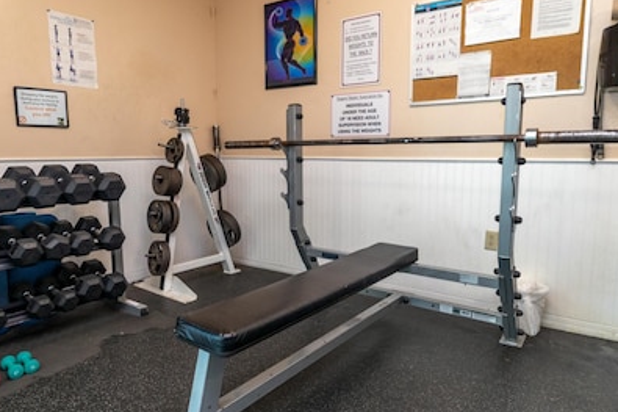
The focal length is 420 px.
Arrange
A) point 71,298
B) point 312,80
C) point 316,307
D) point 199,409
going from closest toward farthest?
point 199,409
point 316,307
point 71,298
point 312,80

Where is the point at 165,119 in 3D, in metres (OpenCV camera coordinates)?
(-1.20, -0.72, 3.49)

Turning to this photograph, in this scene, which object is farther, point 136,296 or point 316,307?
point 136,296

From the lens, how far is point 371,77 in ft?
9.80

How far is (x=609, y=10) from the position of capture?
2143 millimetres

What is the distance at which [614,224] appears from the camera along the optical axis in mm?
2217

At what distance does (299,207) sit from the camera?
106 inches

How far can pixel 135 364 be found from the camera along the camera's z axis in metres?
2.03

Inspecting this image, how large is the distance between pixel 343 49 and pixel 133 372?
2.49m

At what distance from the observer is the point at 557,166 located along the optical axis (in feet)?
7.73

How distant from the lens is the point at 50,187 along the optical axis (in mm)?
2168

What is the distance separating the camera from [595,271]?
2.29m

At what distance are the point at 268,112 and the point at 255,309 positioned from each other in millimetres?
2509

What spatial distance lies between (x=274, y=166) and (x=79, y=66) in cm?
159

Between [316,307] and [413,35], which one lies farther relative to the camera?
[413,35]

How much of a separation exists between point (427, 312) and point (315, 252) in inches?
33.1

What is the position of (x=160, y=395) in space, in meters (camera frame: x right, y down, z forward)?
(-0.63, 0.80, 1.77)

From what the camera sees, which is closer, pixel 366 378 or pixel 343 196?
pixel 366 378

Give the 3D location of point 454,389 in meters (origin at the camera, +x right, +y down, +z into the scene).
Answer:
(0.63, 0.79, 1.81)

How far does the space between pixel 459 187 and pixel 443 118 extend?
460 mm

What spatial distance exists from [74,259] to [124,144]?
0.92 metres

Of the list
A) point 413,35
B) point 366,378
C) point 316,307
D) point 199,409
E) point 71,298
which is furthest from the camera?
point 413,35

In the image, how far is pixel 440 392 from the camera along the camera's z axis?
1787 mm
